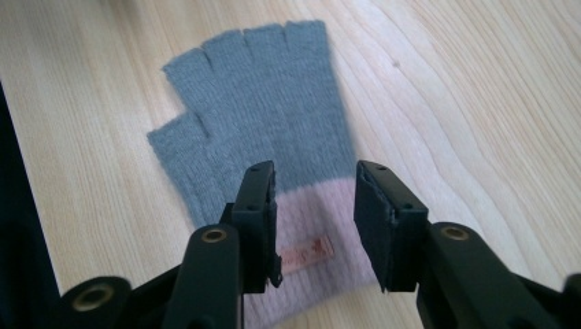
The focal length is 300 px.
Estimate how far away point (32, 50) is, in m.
0.19
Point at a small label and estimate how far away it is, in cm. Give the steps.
Location: (306, 254)
Endpoints: (300, 243), (309, 265)
Span in pixels = √((309 − 300)² + (265 − 243)²) = 24 px
True span ≈ 1.0 cm
Depth = focal length × true span / span in pixels = 300 × 1.0 / 24 = 12.5 cm
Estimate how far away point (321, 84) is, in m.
0.17
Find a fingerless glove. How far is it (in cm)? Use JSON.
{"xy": [256, 124], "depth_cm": 16.6}
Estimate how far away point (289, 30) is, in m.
0.18
